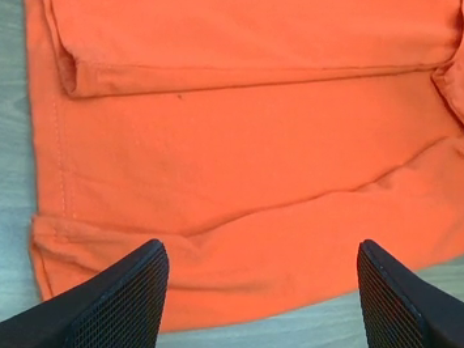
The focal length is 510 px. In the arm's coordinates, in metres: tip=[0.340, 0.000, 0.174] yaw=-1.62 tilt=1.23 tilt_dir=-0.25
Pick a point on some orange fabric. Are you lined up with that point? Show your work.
Orange fabric: pixel (260, 111)
Going straight down, the gripper lands at: (126, 288)
Offset right in the picture ≈ 0.081 m
Offset up in the picture ≈ 0.124 m
Picture right, in the arm's axes = (cos(yaw), sin(yaw)) = (cos(-1.62), sin(-1.62)) = (-0.049, -0.999)
Picture up, in the arm's axes = (-sin(yaw), cos(yaw)) = (0.999, -0.049)
Move = offset right * picture right + offset up * picture up = 0.081 * (-0.049, -0.999) + 0.124 * (0.999, -0.049) = (0.120, -0.087) m
Target = tip + move = (0.340, 0.000) + (0.120, -0.087) = (0.460, -0.087) m
Length of the move = sqrt(0.120^2 + (-0.087)^2) = 0.148 m
Lined up (within 0.02 m)? 0.148 >= 0.02, so no
